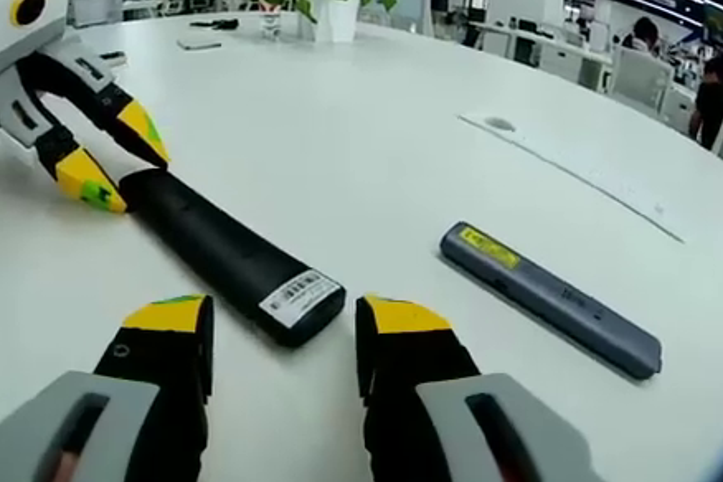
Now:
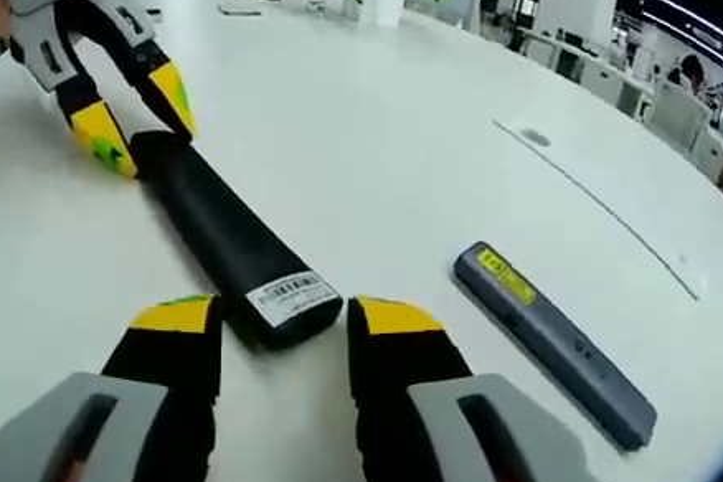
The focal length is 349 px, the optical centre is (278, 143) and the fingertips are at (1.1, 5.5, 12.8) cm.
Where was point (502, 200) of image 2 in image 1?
[474, 184]
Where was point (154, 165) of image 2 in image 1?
[143, 199]
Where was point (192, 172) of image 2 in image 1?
[184, 199]
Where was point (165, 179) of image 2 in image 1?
[158, 208]
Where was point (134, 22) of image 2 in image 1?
[93, 69]
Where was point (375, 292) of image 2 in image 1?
[378, 291]
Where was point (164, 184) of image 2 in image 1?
[156, 213]
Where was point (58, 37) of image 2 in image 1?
[26, 94]
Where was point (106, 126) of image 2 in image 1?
[90, 170]
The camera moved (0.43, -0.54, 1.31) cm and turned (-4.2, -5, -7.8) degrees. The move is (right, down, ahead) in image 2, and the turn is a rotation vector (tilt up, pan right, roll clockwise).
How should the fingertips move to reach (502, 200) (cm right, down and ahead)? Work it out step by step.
In image 1: (474, 184)
Lens distortion: noticeable, but triangulation still works here
Without the rotation = (474, 184) rotated by (4.2, 5, 7.8) degrees = (508, 189)
Shift in y = 189 - 200 = -11 px
Pixels from centre = 189 - 143 = 46 px
Depth = (focal length · move down - pixels from centre · move ahead) / shift = (349 · (-0.54) - 46 · 1.31) / (-11) = (-188.46 - 60.26) / (-11) = -248.72 / (-11) = 22.6 cm
Right of the camera ≈ 17.2 cm
Down from the camera ≈ 4.3 cm
Offset = (right, down, depth) - fingertips = (17.2, 4.3, 22.6) - (1.1, 5.5, 12.8) = (16.1, -1.2, 9.8) cm
If I closed now, would that point be between the fingertips? no
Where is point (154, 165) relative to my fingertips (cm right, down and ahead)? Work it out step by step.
In image 1: (143, 199)
Lens distortion: too large to triangulate
Estimated depth ≈ 18.8 cm
Right of the camera ≈ -7.0 cm
Down from the camera ≈ 1.2 cm
Offset = (right, down, depth) - fingertips = (-7.0, 1.2, 18.8) - (1.1, 5.5, 12.8) = (-8.1, -4.3, 6.0) cm
If I closed now, would that point be between the fingertips? no
